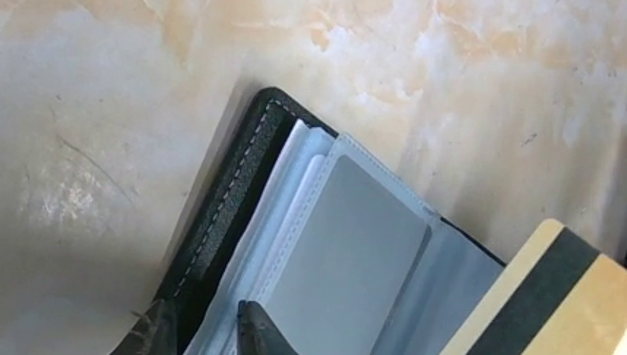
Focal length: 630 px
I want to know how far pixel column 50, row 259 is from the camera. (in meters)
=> I'd estimate 0.127 meters.
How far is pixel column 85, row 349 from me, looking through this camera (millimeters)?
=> It's roughly 135 millimeters from the lens.
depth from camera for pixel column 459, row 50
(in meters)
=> Somewhere near 0.215 meters.
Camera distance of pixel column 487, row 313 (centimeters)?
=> Somewhere near 18.5 centimeters.
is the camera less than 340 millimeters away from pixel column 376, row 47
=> yes
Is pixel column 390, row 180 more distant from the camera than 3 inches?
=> yes
